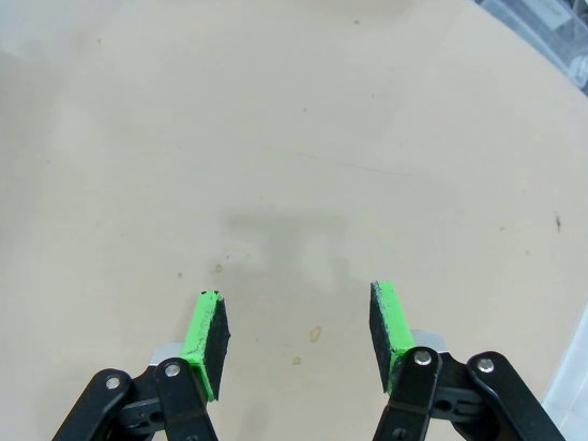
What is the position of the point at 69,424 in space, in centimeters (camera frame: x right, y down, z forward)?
(-5.4, 4.9, 7.4)

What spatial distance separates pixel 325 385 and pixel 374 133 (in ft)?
0.589

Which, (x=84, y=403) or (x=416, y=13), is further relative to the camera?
(x=416, y=13)

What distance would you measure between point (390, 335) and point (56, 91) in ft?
0.901

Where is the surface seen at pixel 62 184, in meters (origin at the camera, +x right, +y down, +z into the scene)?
(-0.161, -0.025, 0.238)

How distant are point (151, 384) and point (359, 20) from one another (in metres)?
0.278

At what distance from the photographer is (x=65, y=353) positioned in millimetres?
232

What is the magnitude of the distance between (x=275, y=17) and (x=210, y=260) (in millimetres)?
181

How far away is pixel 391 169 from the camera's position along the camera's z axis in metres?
0.265

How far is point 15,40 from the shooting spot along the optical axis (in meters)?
0.237

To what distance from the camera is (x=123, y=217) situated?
0.242 meters

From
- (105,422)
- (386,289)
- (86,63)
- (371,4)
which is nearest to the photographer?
(105,422)

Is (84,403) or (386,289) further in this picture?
(386,289)

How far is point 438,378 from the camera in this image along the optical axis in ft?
0.298

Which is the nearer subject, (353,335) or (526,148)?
(353,335)

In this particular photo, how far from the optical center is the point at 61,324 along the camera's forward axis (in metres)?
0.233

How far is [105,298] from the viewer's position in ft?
0.781

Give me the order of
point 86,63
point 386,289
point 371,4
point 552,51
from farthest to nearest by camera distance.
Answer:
point 552,51 > point 371,4 > point 86,63 > point 386,289

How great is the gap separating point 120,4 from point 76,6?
0.040m

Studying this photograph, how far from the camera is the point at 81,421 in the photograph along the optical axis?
0.246ft

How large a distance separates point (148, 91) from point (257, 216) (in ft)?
0.384

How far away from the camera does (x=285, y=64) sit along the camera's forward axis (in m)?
0.260

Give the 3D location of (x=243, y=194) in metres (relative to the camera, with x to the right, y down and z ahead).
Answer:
(-0.033, -0.017, 0.252)
